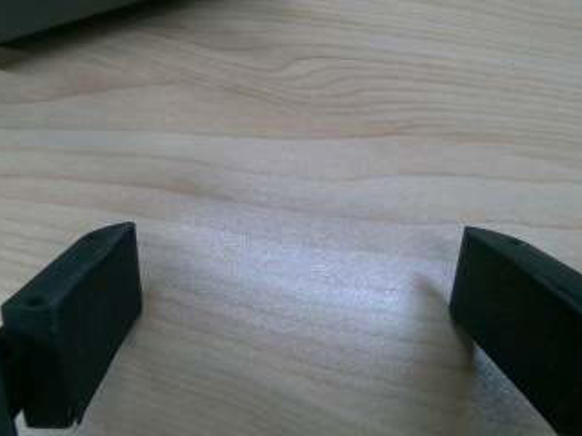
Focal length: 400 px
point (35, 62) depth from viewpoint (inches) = 4.4
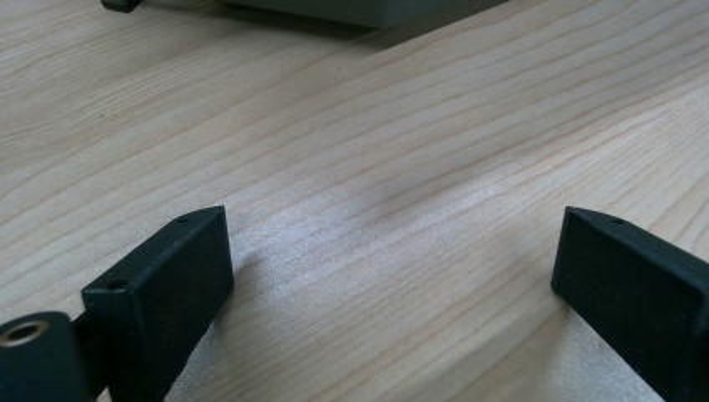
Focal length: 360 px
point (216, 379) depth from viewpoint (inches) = 3.2
